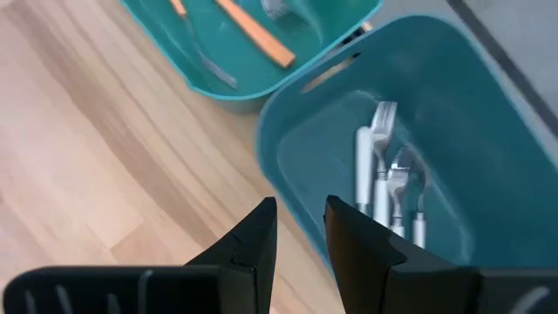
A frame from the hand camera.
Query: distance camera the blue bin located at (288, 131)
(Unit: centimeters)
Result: 30.5 cm
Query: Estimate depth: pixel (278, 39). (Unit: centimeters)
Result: 31.6 cm
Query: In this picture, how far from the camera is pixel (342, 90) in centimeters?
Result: 29.6 cm
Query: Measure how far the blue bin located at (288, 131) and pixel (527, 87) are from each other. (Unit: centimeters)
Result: 154.6 cm
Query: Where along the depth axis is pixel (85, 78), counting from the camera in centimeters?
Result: 29.8 cm
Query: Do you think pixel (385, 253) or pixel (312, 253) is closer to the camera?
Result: pixel (385, 253)
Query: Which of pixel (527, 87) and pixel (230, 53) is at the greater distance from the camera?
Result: pixel (527, 87)
